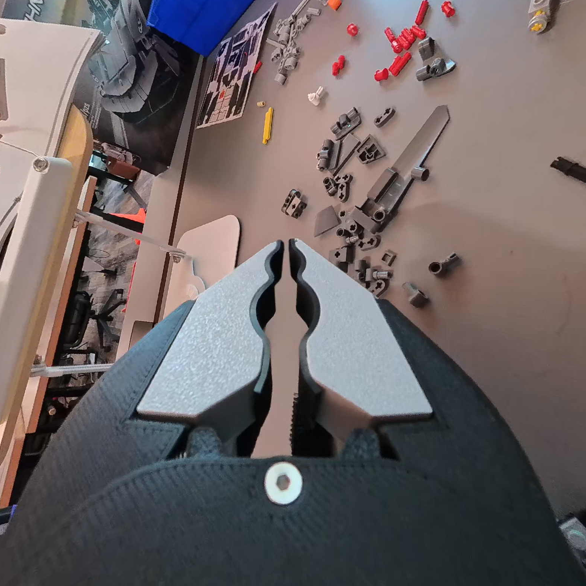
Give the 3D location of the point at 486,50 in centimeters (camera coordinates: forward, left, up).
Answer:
(17.2, -11.3, 14.3)

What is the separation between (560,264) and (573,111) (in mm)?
74

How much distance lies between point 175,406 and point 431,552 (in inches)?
1.99

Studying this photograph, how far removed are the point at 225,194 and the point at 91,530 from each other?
371 mm

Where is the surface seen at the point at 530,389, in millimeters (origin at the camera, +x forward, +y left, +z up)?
(138, -102, -42)

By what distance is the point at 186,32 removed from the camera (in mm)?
469

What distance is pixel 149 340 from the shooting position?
0.081 m

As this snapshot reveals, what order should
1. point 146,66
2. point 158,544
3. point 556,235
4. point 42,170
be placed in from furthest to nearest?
1. point 146,66
2. point 42,170
3. point 556,235
4. point 158,544

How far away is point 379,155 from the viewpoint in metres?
0.213

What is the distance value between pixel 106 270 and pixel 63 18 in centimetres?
399.7

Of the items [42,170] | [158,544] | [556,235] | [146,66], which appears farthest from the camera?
[146,66]

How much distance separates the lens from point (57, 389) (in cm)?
164.6

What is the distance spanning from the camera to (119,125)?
19.31 inches

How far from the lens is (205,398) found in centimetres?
6.8

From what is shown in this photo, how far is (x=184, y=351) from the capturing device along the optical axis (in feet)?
0.256

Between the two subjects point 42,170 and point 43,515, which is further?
point 42,170

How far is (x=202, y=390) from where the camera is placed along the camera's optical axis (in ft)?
0.226

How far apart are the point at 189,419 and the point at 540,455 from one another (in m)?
0.147

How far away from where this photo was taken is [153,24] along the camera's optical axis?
1.492 ft

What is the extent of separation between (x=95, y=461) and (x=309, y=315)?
6.5 cm

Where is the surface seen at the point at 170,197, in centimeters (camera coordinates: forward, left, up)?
(51.8, 22.0, 17.0)

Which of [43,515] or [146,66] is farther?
[146,66]

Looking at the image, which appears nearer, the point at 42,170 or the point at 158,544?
the point at 158,544
